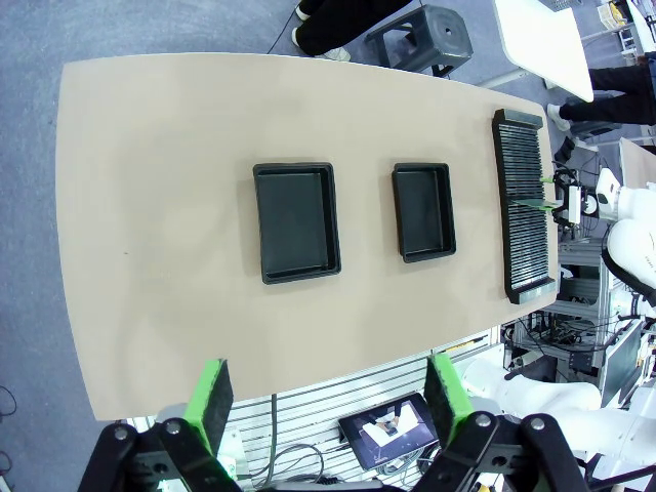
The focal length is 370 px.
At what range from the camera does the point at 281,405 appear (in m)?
0.78

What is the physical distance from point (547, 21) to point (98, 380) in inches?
63.26

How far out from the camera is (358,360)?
69.1 cm

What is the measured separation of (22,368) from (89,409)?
34.1 cm

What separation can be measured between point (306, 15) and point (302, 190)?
124.5 centimetres

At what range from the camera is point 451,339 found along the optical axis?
0.79m

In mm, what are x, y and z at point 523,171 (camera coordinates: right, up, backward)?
(500, 203, -843)

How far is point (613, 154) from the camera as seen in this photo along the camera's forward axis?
2.93m

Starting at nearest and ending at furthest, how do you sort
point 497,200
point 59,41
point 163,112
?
1. point 163,112
2. point 497,200
3. point 59,41

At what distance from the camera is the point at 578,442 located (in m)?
0.58

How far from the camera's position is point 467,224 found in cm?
79.2

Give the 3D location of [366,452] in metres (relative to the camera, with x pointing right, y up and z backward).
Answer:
(0.088, -0.466, -0.765)

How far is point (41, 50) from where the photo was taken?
1.01 meters

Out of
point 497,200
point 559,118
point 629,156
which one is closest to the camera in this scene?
point 497,200

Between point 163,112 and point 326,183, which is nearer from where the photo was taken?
point 163,112

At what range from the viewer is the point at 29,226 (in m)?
1.08

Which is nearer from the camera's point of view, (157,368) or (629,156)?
(157,368)

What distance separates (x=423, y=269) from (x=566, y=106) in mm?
2450

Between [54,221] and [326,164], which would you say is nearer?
[326,164]

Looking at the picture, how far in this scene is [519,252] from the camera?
846 mm

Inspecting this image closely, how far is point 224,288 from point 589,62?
409.4cm

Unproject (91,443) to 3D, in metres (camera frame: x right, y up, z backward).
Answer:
(-1.015, -0.825, -1.196)

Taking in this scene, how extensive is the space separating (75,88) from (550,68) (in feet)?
4.20
